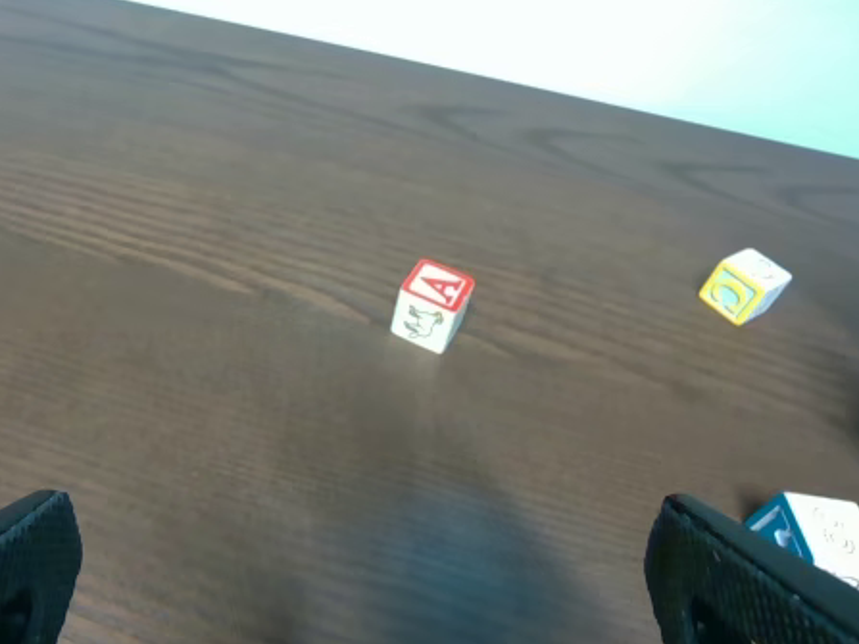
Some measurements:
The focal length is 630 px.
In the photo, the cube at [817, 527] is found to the right of the gripper.
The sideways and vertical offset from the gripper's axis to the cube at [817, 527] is 18.1 cm to the right and 11.1 cm down.
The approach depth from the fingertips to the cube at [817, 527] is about 10.9 cm.
